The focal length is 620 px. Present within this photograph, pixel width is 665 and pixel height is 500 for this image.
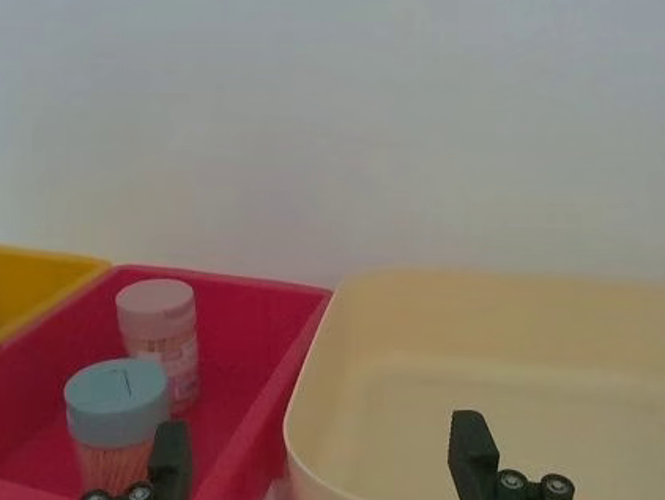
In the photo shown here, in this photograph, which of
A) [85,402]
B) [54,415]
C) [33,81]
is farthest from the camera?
[33,81]

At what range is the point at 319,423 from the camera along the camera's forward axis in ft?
1.190

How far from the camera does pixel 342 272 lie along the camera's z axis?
525 millimetres

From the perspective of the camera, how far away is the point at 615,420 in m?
0.417

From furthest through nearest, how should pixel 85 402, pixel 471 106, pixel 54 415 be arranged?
pixel 471 106, pixel 54 415, pixel 85 402

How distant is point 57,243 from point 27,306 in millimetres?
108

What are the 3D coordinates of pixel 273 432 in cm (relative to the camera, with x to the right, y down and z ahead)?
(-3.0, 9.4, 31.1)

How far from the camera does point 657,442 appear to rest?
39.9cm

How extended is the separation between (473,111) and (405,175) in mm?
67

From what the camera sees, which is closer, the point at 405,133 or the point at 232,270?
the point at 405,133

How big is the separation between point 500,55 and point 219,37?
204mm

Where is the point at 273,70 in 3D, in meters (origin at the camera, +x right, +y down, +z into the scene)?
(-0.045, -0.134, 0.475)

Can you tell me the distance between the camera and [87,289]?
427 millimetres

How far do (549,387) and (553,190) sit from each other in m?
0.142

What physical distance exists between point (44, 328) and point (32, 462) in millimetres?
83

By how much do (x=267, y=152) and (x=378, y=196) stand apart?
9.6cm

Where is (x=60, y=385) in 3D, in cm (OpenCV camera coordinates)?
(-18.2, 9.1, 39.9)

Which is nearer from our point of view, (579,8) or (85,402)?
(85,402)

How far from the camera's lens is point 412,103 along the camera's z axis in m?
0.459

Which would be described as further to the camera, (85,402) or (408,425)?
(408,425)

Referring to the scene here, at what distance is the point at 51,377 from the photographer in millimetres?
389

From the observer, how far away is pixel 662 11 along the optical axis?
407mm

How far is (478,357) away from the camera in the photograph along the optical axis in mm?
468
